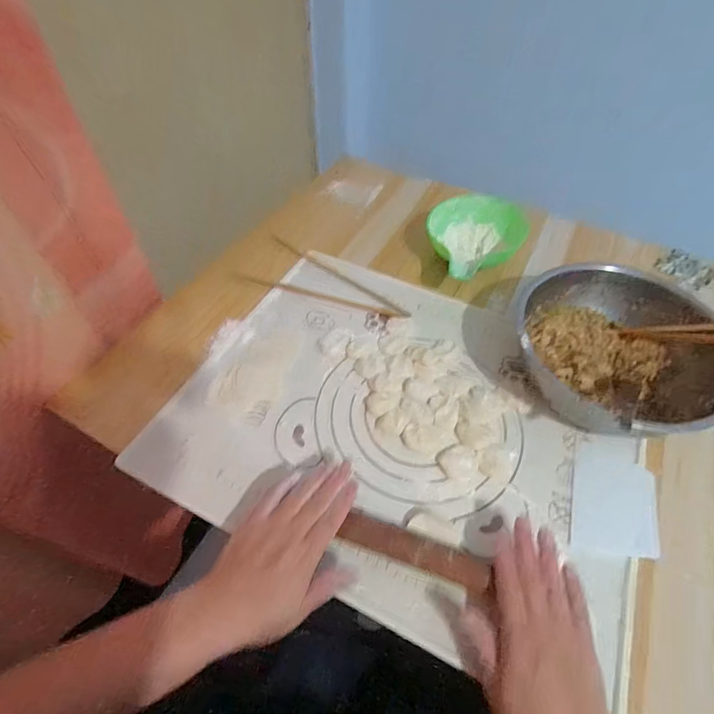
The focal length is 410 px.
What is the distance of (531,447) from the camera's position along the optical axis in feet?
1.489

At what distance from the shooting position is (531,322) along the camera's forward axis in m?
0.533

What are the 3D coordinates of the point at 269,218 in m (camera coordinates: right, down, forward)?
(-0.147, -0.234, 0.698)

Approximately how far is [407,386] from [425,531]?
0.164 meters

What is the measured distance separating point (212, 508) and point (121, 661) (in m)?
0.133

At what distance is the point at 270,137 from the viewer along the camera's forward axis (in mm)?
943

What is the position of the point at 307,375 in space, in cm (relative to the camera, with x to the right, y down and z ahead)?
(-6.1, 2.2, 50.6)

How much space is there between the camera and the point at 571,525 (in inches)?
15.91

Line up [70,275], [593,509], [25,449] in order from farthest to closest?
1. [70,275]
2. [25,449]
3. [593,509]

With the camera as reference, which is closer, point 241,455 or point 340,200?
point 241,455

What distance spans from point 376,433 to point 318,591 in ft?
0.551

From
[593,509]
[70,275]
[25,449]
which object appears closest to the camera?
[593,509]

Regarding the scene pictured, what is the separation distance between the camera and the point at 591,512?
41.3 centimetres

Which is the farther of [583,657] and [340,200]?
[340,200]

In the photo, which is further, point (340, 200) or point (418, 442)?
point (340, 200)

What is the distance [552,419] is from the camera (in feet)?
1.555

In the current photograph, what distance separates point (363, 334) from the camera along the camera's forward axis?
0.546 metres

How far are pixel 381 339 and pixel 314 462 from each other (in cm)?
18.3

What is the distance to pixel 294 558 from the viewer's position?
13.51 inches

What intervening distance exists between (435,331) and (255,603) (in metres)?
0.367

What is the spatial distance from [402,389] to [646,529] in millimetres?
277

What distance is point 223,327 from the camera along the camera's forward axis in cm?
55.1

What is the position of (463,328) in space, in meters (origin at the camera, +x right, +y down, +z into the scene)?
(0.143, -0.038, 0.556)
